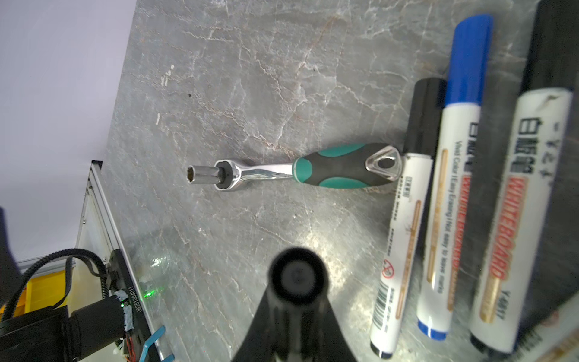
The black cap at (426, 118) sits 3.9in from the camera.
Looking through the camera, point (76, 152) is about 16.3in away.
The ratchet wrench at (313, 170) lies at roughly 5.0in from the camera.
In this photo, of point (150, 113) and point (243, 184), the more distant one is point (150, 113).
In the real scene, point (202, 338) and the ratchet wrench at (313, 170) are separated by 9.0in, point to point.
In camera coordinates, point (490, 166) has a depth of 3.7in.
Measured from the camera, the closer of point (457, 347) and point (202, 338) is point (457, 347).
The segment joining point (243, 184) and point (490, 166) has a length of 6.3in.
